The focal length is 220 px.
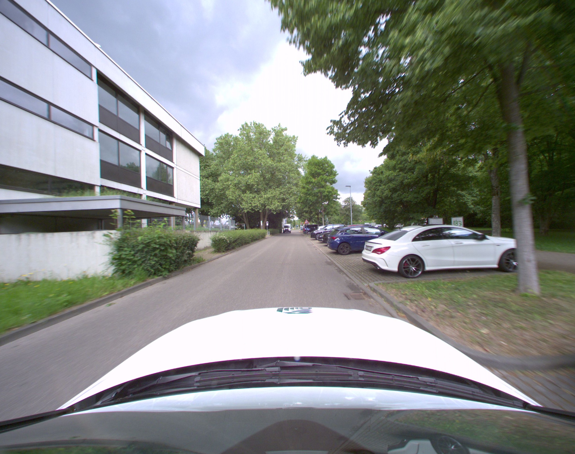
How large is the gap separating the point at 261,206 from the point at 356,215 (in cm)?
2616

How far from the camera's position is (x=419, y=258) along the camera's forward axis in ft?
19.5

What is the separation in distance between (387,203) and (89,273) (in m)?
26.6

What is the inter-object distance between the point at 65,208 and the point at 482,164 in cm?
1543

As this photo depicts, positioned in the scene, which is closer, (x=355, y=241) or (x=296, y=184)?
(x=355, y=241)

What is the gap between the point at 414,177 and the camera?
837 inches

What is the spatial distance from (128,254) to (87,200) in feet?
6.57

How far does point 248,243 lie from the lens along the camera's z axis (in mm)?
19447

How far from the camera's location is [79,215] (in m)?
7.48

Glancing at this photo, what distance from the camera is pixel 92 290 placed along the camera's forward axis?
15.3 feet

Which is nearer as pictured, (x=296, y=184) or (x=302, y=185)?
(x=302, y=185)

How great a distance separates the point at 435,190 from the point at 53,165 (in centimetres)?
2937

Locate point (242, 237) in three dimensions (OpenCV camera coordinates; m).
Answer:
(-3.72, 0.89, 16.44)

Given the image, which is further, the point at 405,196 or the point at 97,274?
the point at 405,196

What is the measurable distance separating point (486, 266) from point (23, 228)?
47.1ft

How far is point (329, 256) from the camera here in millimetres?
10764

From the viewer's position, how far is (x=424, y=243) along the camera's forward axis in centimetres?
598

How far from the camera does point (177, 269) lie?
7.53 meters

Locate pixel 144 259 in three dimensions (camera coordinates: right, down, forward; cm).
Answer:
(-420, 94, 612)

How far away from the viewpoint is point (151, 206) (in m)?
7.61

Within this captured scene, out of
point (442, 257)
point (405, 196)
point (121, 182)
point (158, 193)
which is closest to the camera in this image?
point (442, 257)

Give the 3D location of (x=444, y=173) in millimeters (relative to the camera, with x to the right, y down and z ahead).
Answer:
(15239, -5102, 21432)

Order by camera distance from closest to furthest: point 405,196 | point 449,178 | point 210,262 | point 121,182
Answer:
point 210,262 → point 121,182 → point 449,178 → point 405,196
